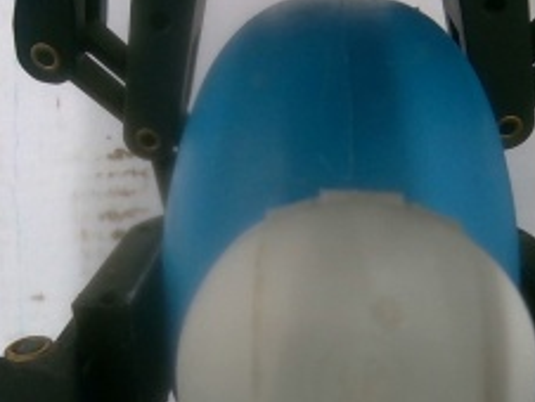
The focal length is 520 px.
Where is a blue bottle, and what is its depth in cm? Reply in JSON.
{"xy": [339, 117], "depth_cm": 5.5}
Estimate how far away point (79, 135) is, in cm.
29.2
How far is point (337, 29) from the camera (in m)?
0.063
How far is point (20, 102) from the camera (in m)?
0.293
